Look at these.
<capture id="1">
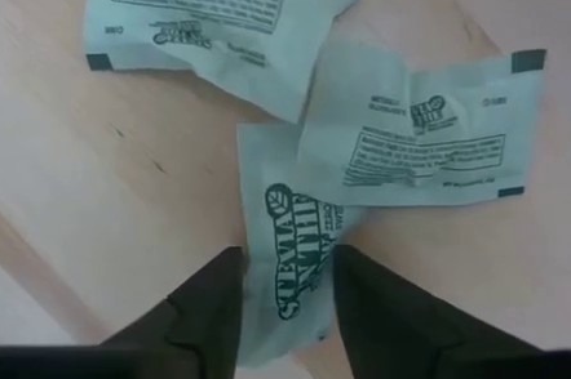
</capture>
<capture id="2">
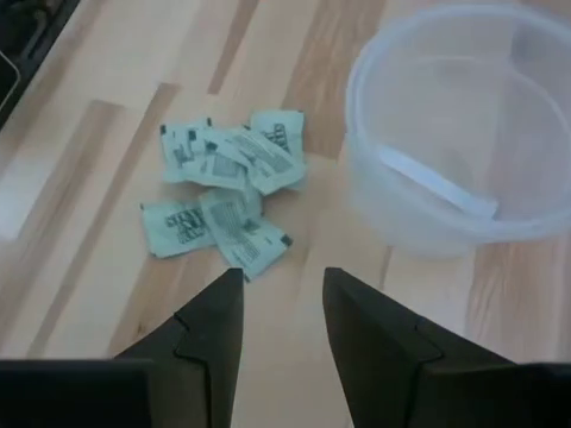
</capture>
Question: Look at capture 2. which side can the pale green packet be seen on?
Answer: left

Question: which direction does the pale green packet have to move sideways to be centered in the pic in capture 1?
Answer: left

